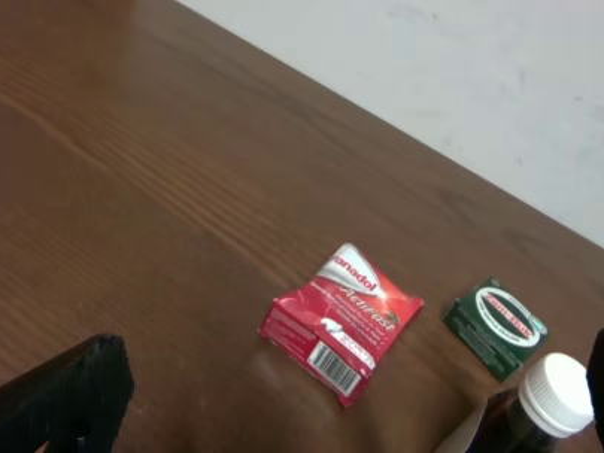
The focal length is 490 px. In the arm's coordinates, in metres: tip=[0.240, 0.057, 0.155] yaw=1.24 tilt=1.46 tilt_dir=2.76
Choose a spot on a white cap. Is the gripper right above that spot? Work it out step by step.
White cap: at (555, 392)
Spot straight below the gripper: below the image
Offset right in the image ~ 0.122 m
Offset up in the image ~ 0.061 m
Image right, in the arm's axes = (cos(yaw), sin(yaw)) = (cos(1.24), sin(1.24)) = (0.325, 0.946)
Image up, in the arm's axes = (-sin(yaw), cos(yaw)) = (-0.946, 0.325)
Move = offset right * image right + offset up * image up = 0.122 * (0.325, 0.946) + 0.061 * (-0.946, 0.325) = (-0.018, 0.135) m
Goal = tip + move = (0.240, 0.057) + (-0.018, 0.135) = (0.222, 0.192) m
Distance to move = sqrt((-0.018)**2 + 0.135**2) = 0.136 m
Lined up (within 0.02 m)? 0.136 >= 0.02, so no
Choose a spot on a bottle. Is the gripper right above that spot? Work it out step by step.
Bottle: at (528, 416)
Spot straight below the gripper: below the image
Offset right in the image ~ 0.119 m
Offset up in the image ~ 0.059 m
Image right, in the arm's axes = (cos(yaw), sin(yaw)) = (cos(1.24), sin(1.24)) = (0.325, 0.946)
Image up, in the arm's axes = (-sin(yaw), cos(yaw)) = (-0.946, 0.325)
Move = offset right * image right + offset up * image up = 0.119 * (0.325, 0.946) + 0.059 * (-0.946, 0.325) = (-0.017, 0.132) m
Goal = tip + move = (0.240, 0.057) + (-0.017, 0.132) = (0.223, 0.189) m
Distance to move = sqrt((-0.017)**2 + 0.132**2) = 0.133 m
Lined up (within 0.02 m)? 0.133 >= 0.02, so no
